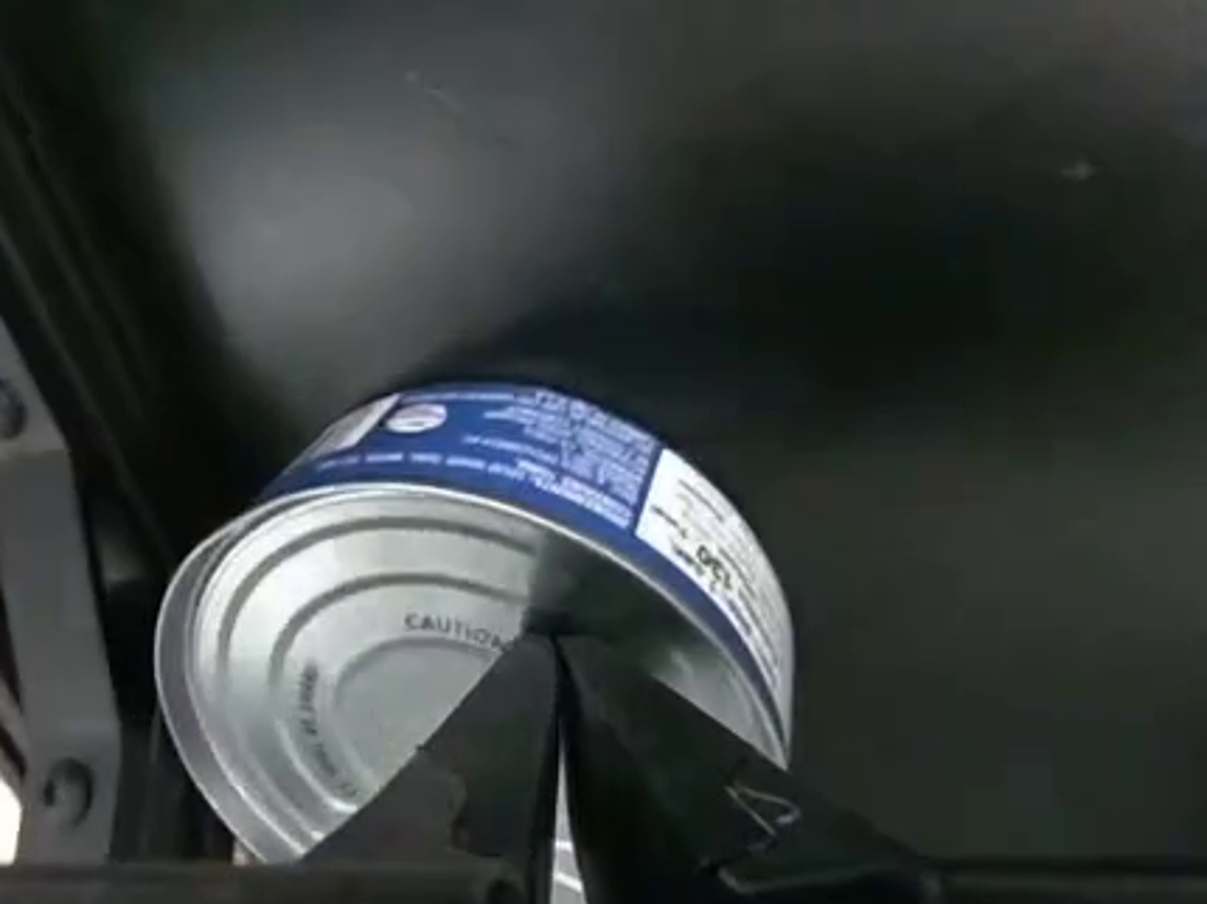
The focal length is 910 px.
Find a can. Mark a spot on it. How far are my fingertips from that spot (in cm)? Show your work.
Where the fingertips would meet: at (560, 672), depth ≈ 11.0 cm
Can: at (484, 509), depth ≈ 9.8 cm
Ahead = object depth − fingertip depth = 9.8 − 11.0 = -1.2 cm
Right of the fingertips ≈ -0.9 cm
Down from the fingertips ≈ -2.0 cm
Distance = √(ahead² + right² + down²) = √((-1.2)² + (-0.9)² + (-2.0)²) = 2.5 cm
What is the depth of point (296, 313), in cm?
12.6
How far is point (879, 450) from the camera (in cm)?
11.1
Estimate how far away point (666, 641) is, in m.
0.100
